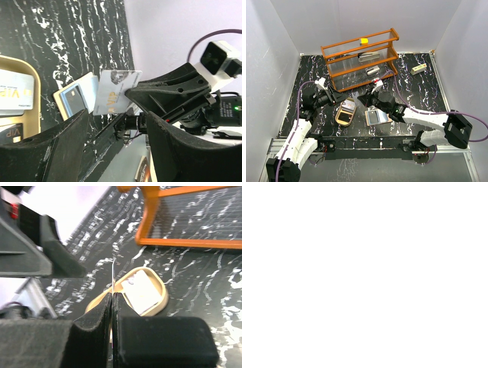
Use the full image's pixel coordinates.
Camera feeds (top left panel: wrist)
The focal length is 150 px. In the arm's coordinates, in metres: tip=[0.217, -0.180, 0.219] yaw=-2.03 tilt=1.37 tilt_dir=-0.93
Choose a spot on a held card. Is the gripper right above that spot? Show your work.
Held card: at (115, 92)
Going straight down, the gripper lands at: (7, 113)
Error right in the picture ≈ 0.040 m
Error up in the picture ≈ 0.027 m
Picture right, in the arm's axes = (cos(yaw), sin(yaw)) = (cos(-2.03), sin(-2.03)) = (-0.443, -0.896)
Picture up, in the arm's axes = (-sin(yaw), cos(yaw)) = (0.896, -0.443)
Move = error right × picture right + error up × picture up = 0.040 × (-0.443, -0.896) + 0.027 × (0.896, -0.443) = (0.006, -0.048) m
Target = tip + move = (0.217, -0.180) + (0.006, -0.048) = (0.223, -0.228) m
Length of the move = √(0.006² + (-0.048)²) = 0.048 m
Lined up (within 0.02 m)? 0.048 ≥ 0.02, so no
